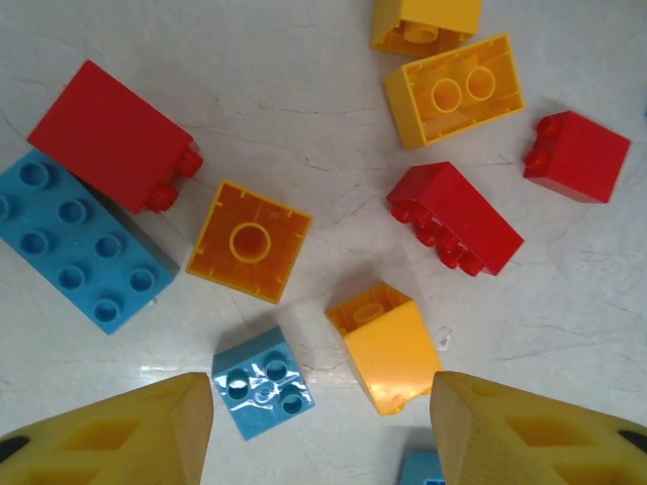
1. I'm about to grab the yellow brick at (443,95). How wide is it? A rough figure will do.
3 cm
2. Distance between the blue brick at (55,224) and the yellow brick at (443,95) please
A rough figure will do.
15 cm
3. I'd like the distance from the camera to the blue brick at (55,224). A rough figure will do.
13 cm
4. What length does the yellow brick at (443,95) have? A rough figure will do.
5 cm
5. Where along the depth axis is the yellow brick at (443,95), counting from the camera? A rough figure will do.
16 cm
